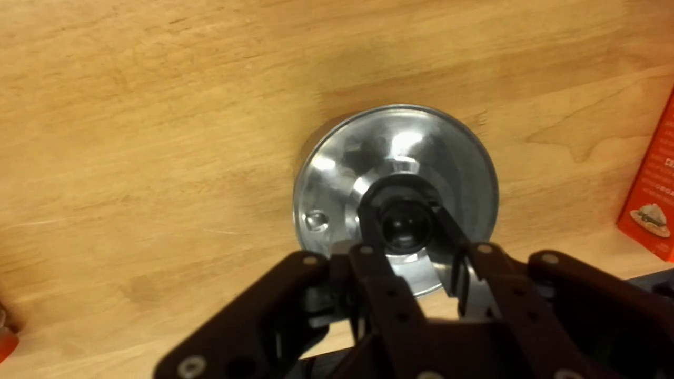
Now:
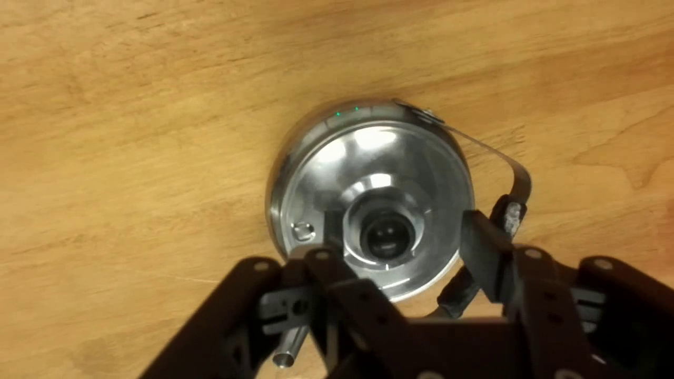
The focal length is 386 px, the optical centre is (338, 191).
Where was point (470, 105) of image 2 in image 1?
[442, 94]
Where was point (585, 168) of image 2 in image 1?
[536, 146]
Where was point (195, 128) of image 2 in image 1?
[217, 112]
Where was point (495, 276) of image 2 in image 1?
on the gripper
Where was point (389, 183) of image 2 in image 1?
moved
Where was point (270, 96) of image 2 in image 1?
[278, 86]
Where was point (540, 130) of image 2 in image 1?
[499, 114]
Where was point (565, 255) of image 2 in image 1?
[516, 215]
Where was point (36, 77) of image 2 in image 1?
[89, 70]
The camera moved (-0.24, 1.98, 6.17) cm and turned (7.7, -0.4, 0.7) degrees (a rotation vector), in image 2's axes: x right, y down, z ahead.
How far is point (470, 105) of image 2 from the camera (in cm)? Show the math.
Match in image 1: (442, 94)
Lens distortion: small
Corrected for the turn = (442, 94) rotated by (-7.7, 0.4, -0.7) degrees = (441, 146)
Shift in y = 146 - 105 = 41 px
Pixels from centre = 146 - 191 = -45 px
Depth = (focal length * move down - pixels from centre * move ahead) / shift = (386 * 1.98 - (-45) * 6.17) / 41 = (764.28 - (-277.65)) / 41 = 1041.93 / 41 = 25.4 cm
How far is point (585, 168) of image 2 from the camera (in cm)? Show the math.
Match in image 1: (536, 146)
Lens distortion: small
Corrected for the turn = (536, 146) rotated by (-7.7, 0.4, -0.7) degrees = (538, 196)
Shift in x = 538 - 585 = -47 px
Pixels from centre = 538 - 338 = 200 px
Depth = (focal length * move right - pixels from centre * move ahead) / shift = (386 * (-0.24) - 200 * 6.17) / (-47) = (-92.64 - 1234) / (-47) = -1326.64 / (-47) = 28.2 cm
